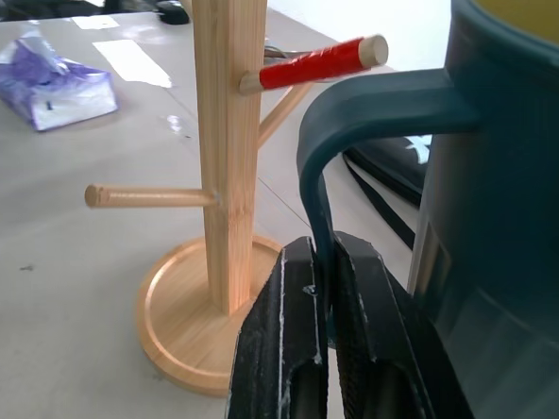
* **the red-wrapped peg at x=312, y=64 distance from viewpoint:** 5 in
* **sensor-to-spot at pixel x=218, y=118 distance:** 7 in
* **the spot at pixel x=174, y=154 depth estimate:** 16 in
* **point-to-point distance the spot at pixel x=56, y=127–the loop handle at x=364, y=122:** 17 in
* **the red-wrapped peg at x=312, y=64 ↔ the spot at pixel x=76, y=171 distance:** 12 in
